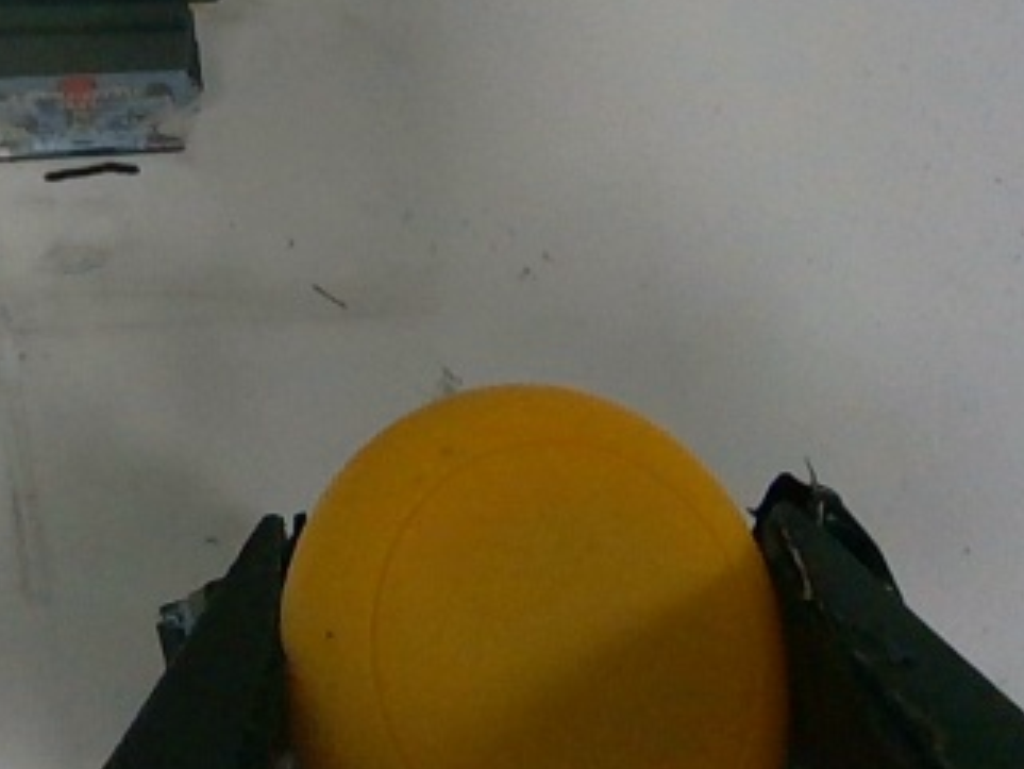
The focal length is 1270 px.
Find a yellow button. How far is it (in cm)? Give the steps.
Position in the image: (537, 630)
Edges: (292, 691), (778, 653)
Size in pixels = sqrt((778 - 292)^2 + (691 - 653)^2) = 487 px
Real size ≈ 3.3 cm
Depth = focal length * real size / size in pixels = 1270 * 3.3 / 487 = 8.6 cm
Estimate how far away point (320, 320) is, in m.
0.196
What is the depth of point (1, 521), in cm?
17.6
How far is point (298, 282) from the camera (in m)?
0.198
